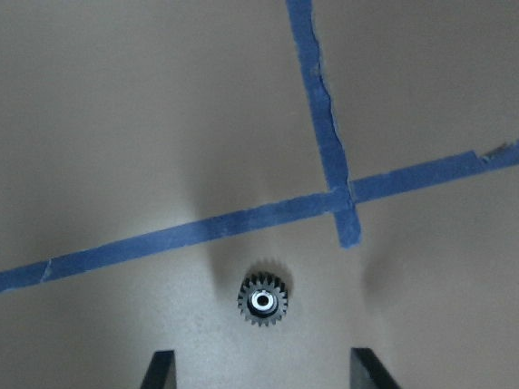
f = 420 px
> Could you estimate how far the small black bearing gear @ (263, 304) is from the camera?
~188 mm
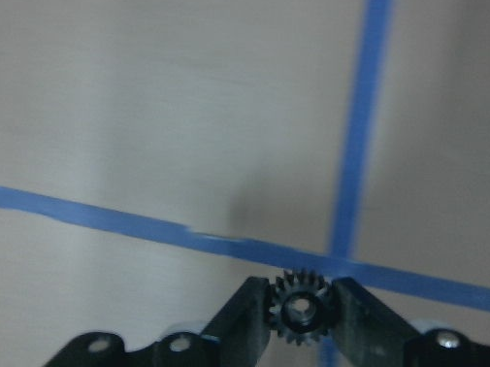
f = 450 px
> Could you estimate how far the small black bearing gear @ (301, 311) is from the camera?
~137 mm
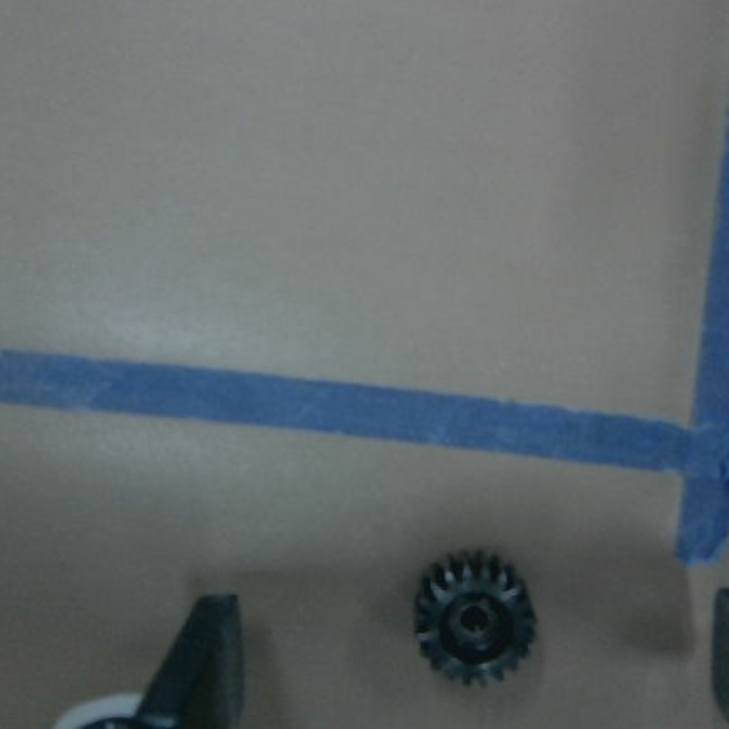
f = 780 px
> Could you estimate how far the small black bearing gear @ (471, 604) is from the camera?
~144 mm
